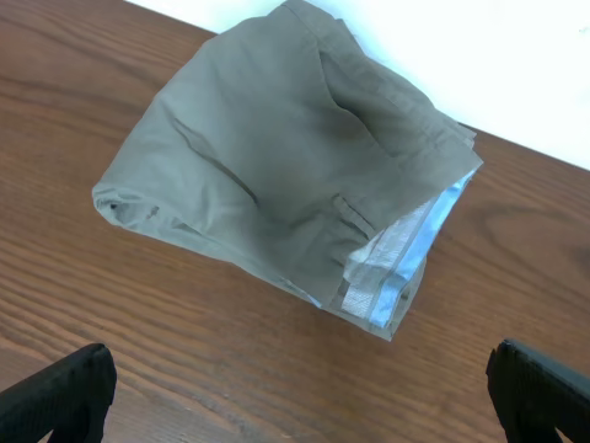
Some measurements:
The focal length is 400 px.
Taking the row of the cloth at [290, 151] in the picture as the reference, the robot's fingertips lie below it.
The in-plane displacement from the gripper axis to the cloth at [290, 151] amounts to 1 cm to the left and 3 cm down.
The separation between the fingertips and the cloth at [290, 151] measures 28 cm.
